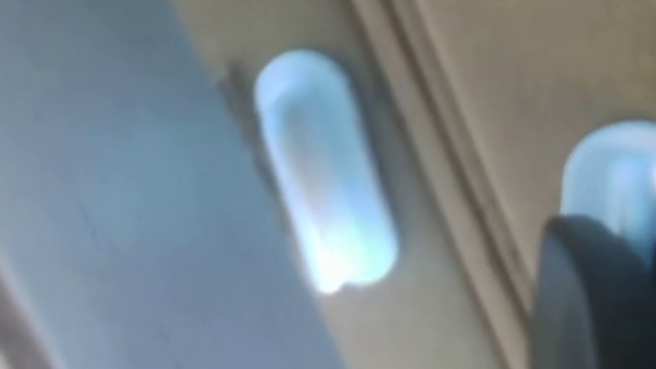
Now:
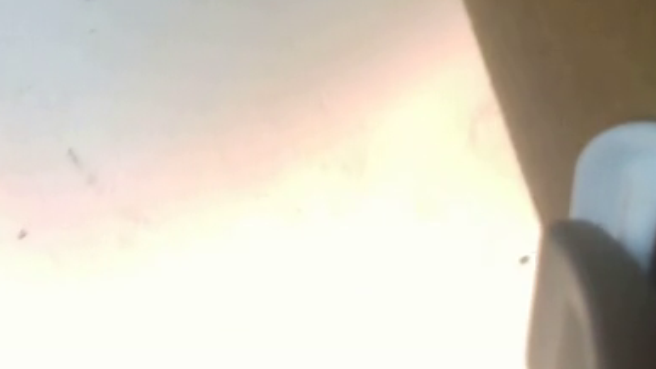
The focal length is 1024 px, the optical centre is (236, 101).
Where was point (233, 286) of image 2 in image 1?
out of view
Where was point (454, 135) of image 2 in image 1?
out of view
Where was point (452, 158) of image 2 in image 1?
out of view
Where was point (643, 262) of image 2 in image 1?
on the gripper
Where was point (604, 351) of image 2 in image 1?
on the gripper
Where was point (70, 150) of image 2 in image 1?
out of view
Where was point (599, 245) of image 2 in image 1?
on the gripper
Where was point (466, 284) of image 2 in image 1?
out of view
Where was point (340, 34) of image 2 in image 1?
out of view
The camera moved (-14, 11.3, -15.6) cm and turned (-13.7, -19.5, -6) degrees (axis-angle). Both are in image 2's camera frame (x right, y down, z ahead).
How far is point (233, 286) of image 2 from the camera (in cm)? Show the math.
Match in image 1: out of view, so can't triangulate
Depth by eye ≈ 31.1 cm
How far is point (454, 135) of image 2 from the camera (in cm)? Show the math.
Match in image 1: out of view, so can't triangulate
Depth by eye ≈ 36.6 cm
